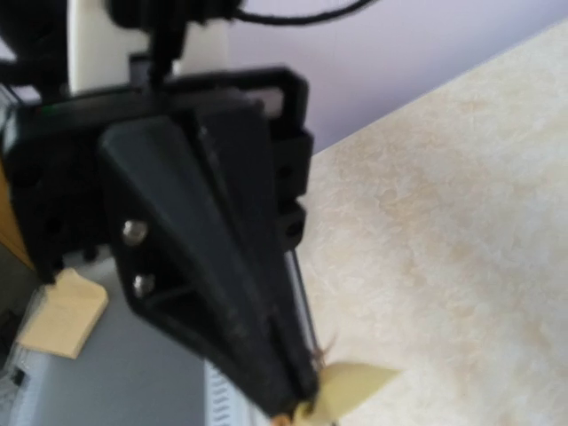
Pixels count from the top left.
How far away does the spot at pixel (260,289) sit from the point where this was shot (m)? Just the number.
0.099

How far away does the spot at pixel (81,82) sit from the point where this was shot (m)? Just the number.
0.125

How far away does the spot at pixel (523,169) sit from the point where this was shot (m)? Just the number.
0.465

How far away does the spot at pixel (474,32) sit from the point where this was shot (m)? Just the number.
0.684

